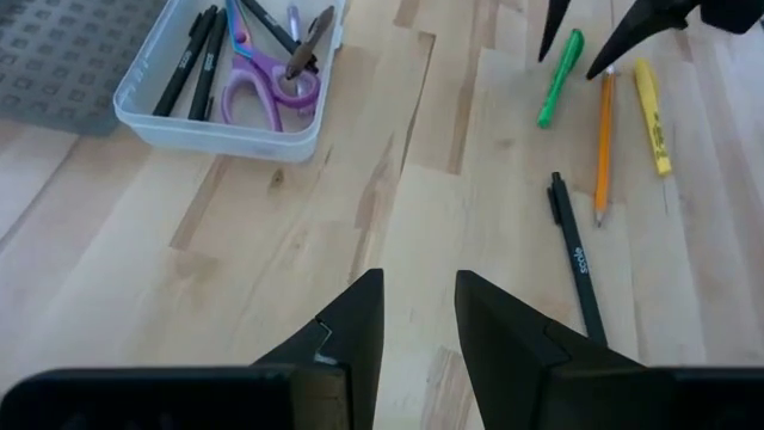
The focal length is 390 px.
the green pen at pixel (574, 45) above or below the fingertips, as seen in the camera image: Above.
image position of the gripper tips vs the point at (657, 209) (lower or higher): Lower.
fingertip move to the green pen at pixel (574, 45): 16.9 cm right; 8.6 cm up; 30.3 cm forward.
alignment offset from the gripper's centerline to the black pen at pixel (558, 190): 12.0 cm right; 2.4 cm down.
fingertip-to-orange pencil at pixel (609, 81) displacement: 20.0 cm right; 5.4 cm up; 28.7 cm forward.
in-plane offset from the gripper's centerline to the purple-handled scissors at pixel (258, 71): 10.9 cm left; 6.1 cm up.
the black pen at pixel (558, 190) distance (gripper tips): 22.2 cm.
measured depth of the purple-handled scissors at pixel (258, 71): 29.9 cm.
